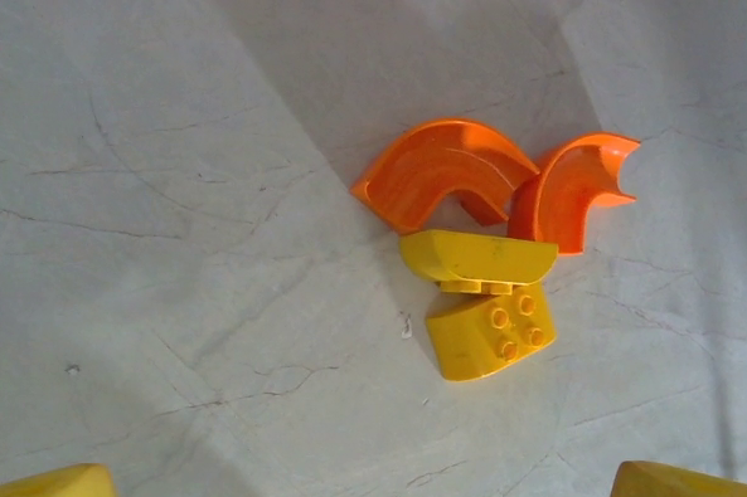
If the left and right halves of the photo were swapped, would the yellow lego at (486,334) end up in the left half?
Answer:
yes
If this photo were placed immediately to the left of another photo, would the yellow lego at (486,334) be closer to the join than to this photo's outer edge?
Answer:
yes
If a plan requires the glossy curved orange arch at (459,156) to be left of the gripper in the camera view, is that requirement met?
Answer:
no
